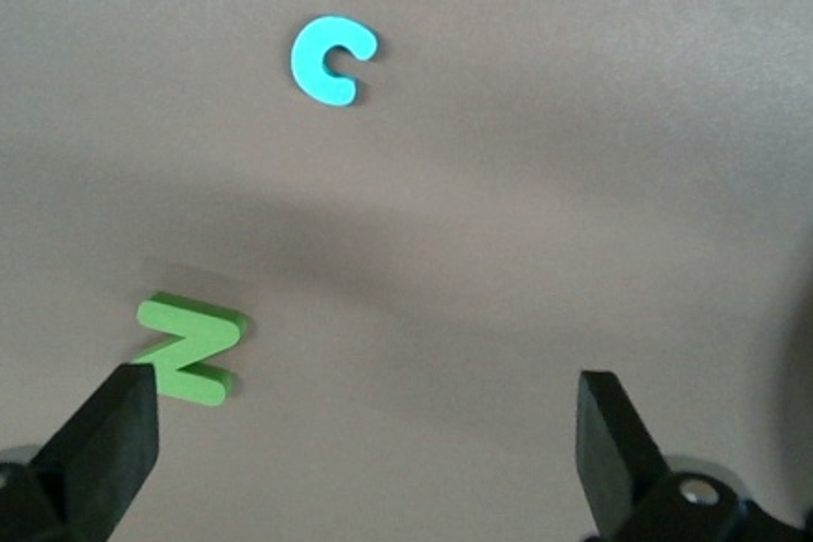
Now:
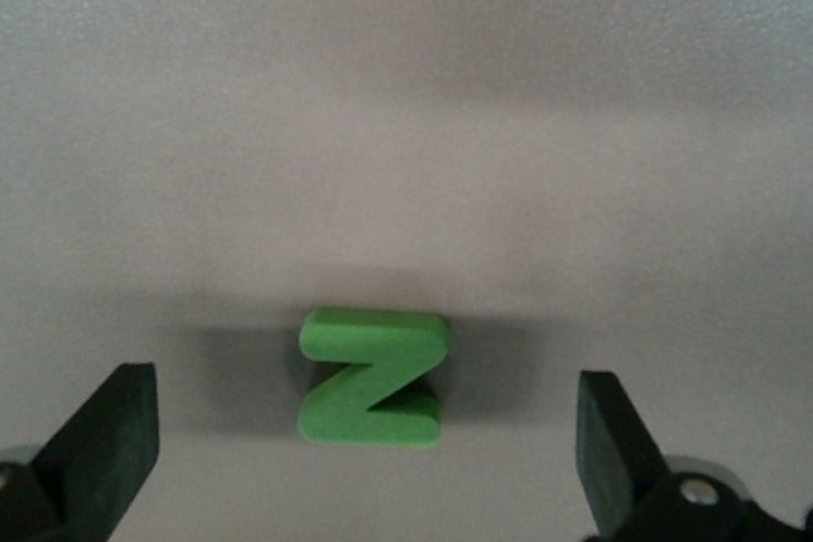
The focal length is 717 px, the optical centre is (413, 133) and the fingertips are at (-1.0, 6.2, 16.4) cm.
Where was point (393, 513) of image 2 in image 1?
[184, 452]
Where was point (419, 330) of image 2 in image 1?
[223, 320]
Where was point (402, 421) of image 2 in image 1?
[200, 382]
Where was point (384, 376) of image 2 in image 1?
[192, 347]
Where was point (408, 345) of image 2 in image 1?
[214, 329]
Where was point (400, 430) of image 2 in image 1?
[197, 389]
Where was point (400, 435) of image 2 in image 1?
[197, 393]
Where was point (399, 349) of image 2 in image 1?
[207, 330]
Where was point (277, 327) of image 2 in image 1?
[123, 299]
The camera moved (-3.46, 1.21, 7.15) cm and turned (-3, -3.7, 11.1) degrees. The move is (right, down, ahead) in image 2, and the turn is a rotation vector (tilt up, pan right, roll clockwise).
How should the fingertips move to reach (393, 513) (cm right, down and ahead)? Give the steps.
In image 1: (184, 452)
Lens distortion: small
Corrected for the turn = (184, 452) rotated by (3, 3.7, -11.1) degrees = (297, 436)
Shift in x = 297 - 393 = -96 px
Pixels from centre = 297 - 413 = -116 px
Depth = (focal length * move right - pixels from centre * move ahead) / shift = (717 * (-3.46) - (-116) * 7.15) / (-96) = (-2480.82 - (-829.4)) / (-96) = -1651.42 / (-96) = 17.2 cm
Right of the camera = (x - centre x) * depth / focal length = (393 - 413) * 17.2 / 717 = -0.5 cm
Down from the camera = (y - centre y) * depth / focal length = (513 - 133) * 17.2 / 717 = 9.1 cm
Offset = (right, down, depth) - fingertips = (-0.5, 9.1, 17.2) - (-1.0, 6.2, 16.4) = (0.5, 2.9, 0.8) cm
Between the fingers? no
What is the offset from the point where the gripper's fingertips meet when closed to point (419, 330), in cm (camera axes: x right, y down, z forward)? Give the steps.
In image 1: (223, 320)
Lens distortion: small
Corrected for the turn = (223, 320) rotated by (3, 3.7, -11.1) degrees = (308, 306)
Shift in x = 308 - 419 = -111 px
Pixels from centre = 308 - 413 = -105 px
Depth = (focal length * move right - pixels from centre * move ahead) / shift = (717 * (-3.46) - (-105) * 7.15) / (-111) = (-2480.82 - (-750.75)) / (-111) = -1730.07 / (-111) = 15.6 cm
Right of the camera = (x - centre x) * depth / focal length = (419 - 413) * 15.6 / 717 = 0.1 cm
Down from the camera = (y - centre y) * depth / focal length = (330 - 133) * 15.6 / 717 = 4.3 cm
Offset = (right, down, depth) - fingertips = (0.1, 4.3, 15.6) - (-1.0, 6.2, 16.4) = (1.1, -1.9, -0.8) cm
Between the fingers? no
